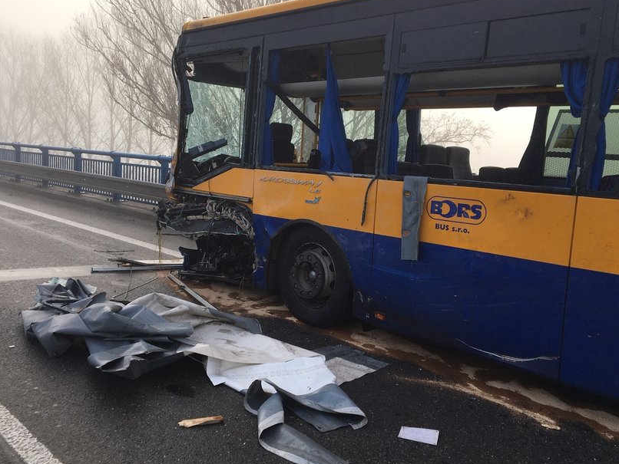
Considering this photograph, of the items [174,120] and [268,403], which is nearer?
[268,403]

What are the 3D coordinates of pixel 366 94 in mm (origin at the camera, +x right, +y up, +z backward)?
(578, 1390, -5510)

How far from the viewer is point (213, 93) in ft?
21.7

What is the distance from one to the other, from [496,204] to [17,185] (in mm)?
17470

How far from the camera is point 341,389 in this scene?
12.1 feet

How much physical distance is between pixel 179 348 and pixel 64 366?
2.68 feet

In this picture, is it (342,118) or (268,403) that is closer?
(268,403)

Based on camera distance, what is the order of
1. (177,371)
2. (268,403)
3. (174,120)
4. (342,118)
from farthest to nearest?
(174,120)
(342,118)
(177,371)
(268,403)

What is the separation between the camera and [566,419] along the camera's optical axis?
3.50m

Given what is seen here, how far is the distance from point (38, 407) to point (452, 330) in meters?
2.87

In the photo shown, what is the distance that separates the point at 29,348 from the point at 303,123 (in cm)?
342

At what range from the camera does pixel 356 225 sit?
15.1ft

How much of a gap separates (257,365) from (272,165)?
7.20 ft

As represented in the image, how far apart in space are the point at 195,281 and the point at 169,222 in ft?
2.58

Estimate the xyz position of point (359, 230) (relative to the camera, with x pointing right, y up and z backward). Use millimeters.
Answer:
(424, 12, -4578)

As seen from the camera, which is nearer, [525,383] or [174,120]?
[525,383]

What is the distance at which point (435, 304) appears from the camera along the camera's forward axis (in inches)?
163

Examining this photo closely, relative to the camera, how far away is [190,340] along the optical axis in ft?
13.8

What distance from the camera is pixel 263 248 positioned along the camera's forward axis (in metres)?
5.52

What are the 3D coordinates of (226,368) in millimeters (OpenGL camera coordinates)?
(-606, -994, -3915)

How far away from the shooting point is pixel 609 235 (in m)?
3.25

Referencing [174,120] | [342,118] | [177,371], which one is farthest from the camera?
[174,120]

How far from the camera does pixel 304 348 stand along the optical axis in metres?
4.49
